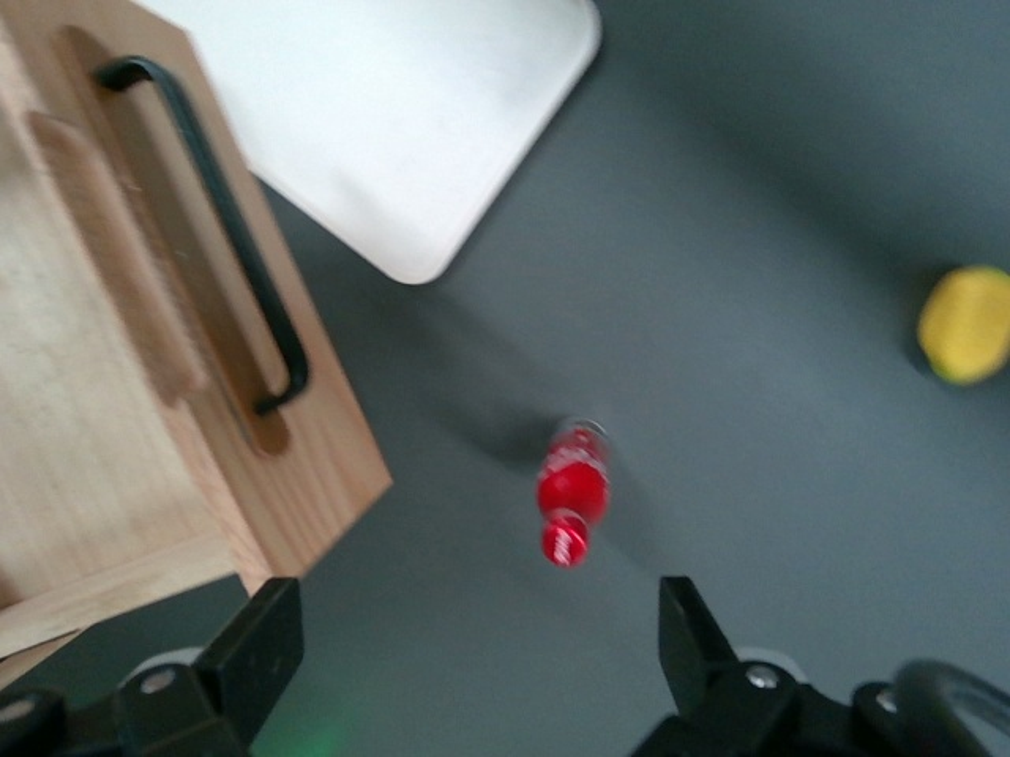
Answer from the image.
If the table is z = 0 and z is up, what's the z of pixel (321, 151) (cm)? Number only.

0.0

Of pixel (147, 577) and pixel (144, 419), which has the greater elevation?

pixel (147, 577)

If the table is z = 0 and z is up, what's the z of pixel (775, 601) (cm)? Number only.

0.0

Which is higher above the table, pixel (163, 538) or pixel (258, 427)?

pixel (258, 427)

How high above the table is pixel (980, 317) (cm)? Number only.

5.0

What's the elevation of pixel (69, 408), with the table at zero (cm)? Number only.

21.9

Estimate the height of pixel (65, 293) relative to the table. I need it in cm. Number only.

21.9

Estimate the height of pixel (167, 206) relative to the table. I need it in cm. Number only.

26.4

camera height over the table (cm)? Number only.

52.3

